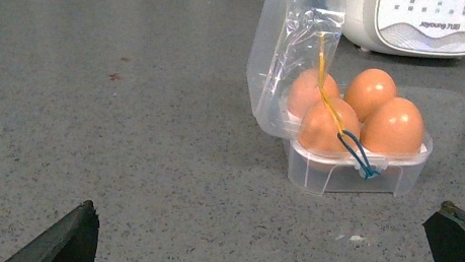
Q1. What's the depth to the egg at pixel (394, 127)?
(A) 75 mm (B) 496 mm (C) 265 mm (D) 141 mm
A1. C

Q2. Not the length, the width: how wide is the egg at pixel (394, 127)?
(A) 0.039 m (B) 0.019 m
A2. A

